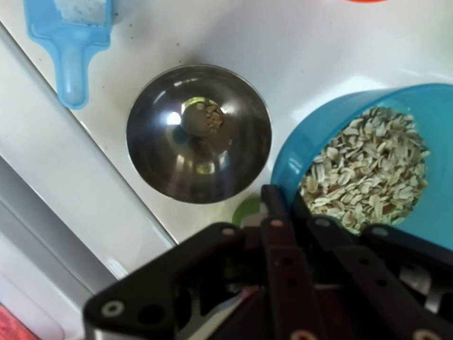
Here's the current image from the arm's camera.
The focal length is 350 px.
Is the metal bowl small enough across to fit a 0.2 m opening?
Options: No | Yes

Yes

